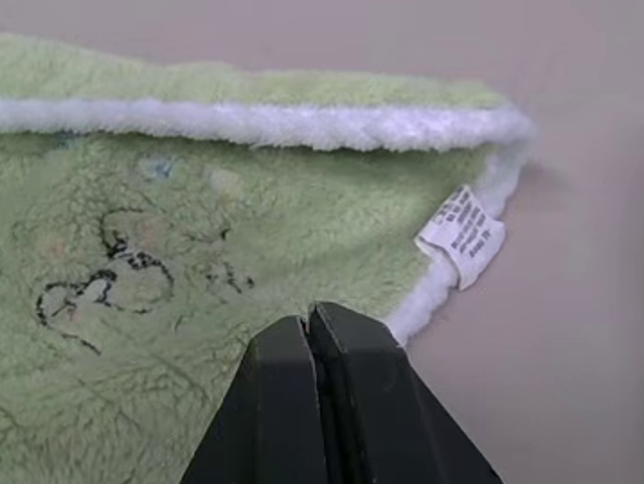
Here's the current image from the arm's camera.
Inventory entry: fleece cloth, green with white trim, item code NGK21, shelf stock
Q: Which is nearest the camera out of the white label located at column 463, row 236 and point column 294, row 429?
A: point column 294, row 429
Q: Please estimate how far point column 51, row 321 lies from the white label located at column 463, row 236. A rough figure will do.
A: 9 cm
Q: Could you estimate how far point column 259, row 290 is from the camera? A rough figure will do.
A: 15 cm
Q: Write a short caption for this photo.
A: Gripper over a fuzzy green cloth with white trim
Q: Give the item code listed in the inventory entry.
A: The item code is NGK21.
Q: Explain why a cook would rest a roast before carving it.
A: Resting lets the juices settle back through the meat, so less runs out when it is carved.
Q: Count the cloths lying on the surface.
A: There is one cloth lying on the surface.
Q: Point column 51, row 321 vs point column 288, row 197: is the first one farther from the camera? Reply YES or NO.
A: NO
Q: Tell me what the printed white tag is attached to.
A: The printed white tag is attached to the edge of the fuzzy green cloth.
